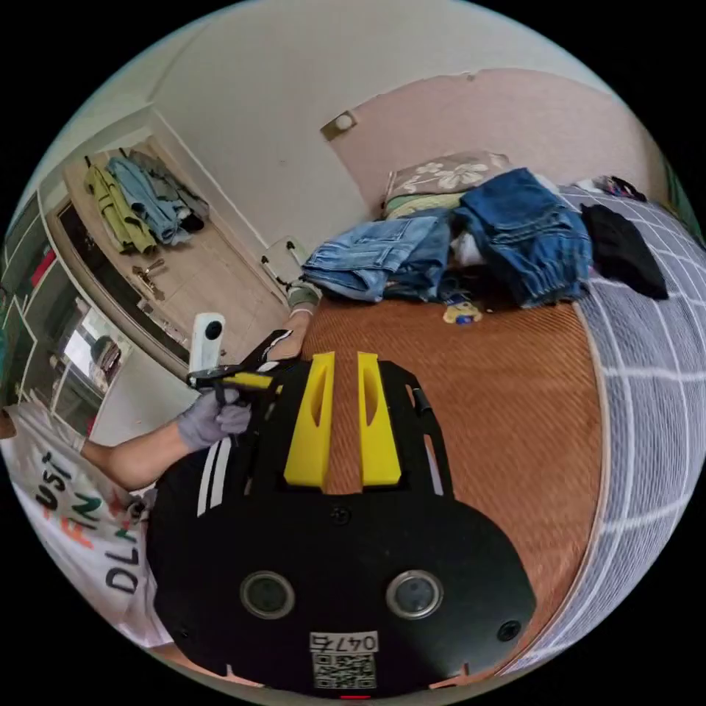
(1) Let me know the depth of point (487, 337).
Solution: Approximately 0.334 m.
(2) How much farther than point (507, 378) is point (348, 336) from the camera?
Solution: Close to 0.255 m.
(3) Depth reading at point (521, 257)?
Solution: Depth: 0.264 m.
(4) From this vantage point, how far off is point (427, 374)?
Solution: Looks like 0.359 m.
(5) Let me know the depth of point (184, 301).
Solution: Maybe 1.041 m.
